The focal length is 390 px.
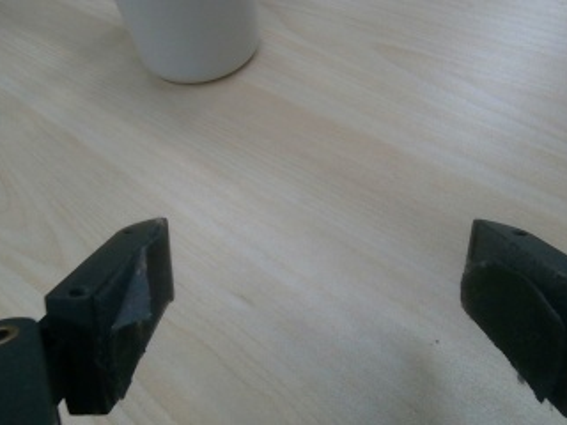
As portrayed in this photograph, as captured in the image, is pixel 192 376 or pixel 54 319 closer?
pixel 54 319

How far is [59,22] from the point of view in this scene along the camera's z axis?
26.5 cm

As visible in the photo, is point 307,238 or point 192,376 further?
point 307,238

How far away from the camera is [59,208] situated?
0.17 meters

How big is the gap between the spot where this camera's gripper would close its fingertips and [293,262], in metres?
0.04

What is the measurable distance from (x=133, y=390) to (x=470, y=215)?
0.456 ft

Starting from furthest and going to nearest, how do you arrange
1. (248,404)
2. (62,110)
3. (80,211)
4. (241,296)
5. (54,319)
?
(62,110), (80,211), (241,296), (248,404), (54,319)

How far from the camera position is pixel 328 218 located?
0.16 meters

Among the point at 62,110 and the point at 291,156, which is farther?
the point at 62,110

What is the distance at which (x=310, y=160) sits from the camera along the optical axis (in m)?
0.17

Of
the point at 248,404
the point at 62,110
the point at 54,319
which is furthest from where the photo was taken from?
the point at 62,110

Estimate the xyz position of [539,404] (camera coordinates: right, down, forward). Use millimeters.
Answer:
(77, 58, 115)

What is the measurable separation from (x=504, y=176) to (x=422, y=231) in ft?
0.15

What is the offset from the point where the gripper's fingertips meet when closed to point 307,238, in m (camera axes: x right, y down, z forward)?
(0.001, 0.004, 0.041)

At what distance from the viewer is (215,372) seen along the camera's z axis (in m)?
0.13

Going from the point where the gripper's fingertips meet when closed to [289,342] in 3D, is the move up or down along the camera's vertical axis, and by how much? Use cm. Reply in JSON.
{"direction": "down", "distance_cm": 3.8}

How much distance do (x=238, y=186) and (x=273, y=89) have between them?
0.217 ft

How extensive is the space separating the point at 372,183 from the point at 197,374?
0.333ft

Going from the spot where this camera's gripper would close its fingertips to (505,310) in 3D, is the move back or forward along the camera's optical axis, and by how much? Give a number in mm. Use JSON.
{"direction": "back", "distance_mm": 31}

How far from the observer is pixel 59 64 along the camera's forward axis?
0.775ft

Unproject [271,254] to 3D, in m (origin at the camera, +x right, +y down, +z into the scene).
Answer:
(-0.004, 0.016, 0.150)

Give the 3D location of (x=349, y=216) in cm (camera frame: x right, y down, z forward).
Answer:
(2.7, 0.2, 15.7)

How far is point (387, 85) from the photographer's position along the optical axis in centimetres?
19.9

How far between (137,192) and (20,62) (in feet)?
0.49

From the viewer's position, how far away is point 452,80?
7.76 inches

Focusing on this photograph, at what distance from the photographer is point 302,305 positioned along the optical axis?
138 millimetres

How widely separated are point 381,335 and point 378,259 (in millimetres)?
28
